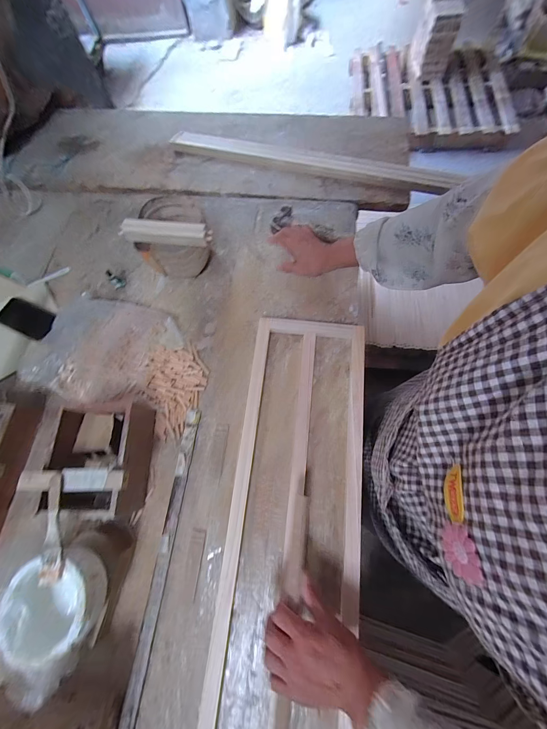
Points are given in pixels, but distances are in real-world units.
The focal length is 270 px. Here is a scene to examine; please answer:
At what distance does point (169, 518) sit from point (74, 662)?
19.7 cm

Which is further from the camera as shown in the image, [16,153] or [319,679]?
[16,153]

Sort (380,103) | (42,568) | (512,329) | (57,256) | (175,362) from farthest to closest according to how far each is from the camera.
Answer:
(380,103) → (57,256) → (175,362) → (42,568) → (512,329)

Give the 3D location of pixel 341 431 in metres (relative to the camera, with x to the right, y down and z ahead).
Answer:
(0.131, 0.130, 0.524)

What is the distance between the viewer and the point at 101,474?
16.79 inches

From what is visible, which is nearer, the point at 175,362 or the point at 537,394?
the point at 537,394

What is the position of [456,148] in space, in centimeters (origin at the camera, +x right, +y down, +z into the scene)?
(122.3, -144.4, 181.1)

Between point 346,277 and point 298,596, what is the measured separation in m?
0.598

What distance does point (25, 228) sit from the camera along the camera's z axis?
0.742 meters

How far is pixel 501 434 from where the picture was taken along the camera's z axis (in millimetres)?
189

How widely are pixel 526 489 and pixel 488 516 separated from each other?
0.035 metres

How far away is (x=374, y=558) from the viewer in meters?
1.137

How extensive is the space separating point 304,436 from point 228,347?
0.250m

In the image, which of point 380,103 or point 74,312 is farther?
point 380,103

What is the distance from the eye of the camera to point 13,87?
736 mm

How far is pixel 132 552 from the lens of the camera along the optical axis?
466 mm

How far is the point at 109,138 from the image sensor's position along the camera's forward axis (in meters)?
0.838

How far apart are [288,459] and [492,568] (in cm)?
35.4

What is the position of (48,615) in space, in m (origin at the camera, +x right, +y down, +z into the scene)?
(-0.325, 0.362, 0.391)

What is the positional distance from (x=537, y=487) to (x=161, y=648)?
57.5 cm

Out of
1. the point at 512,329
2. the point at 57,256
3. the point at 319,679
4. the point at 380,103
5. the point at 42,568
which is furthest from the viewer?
the point at 380,103

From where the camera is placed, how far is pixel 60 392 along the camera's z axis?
0.582 m

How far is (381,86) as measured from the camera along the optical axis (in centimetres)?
194.6
